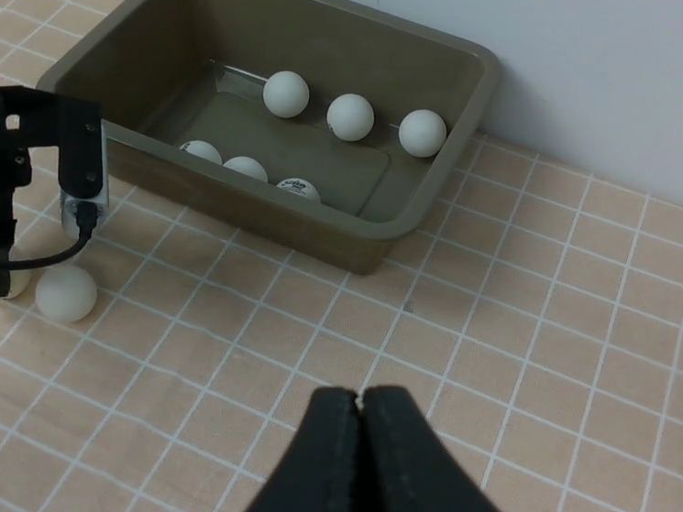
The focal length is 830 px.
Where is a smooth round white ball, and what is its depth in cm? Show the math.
Position in the image: (68, 289)
Edges: (35, 294), (96, 294)
Size in the image = 96 - 35 = 61 px
Physical size ≈ 4.0 cm
Distance from the camera = focal length * physical size / size in the image = 830 * 4.0 / 61 = 54.4 cm
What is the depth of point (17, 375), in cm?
56.7
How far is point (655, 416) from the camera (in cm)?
56.8
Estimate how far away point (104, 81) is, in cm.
67.6
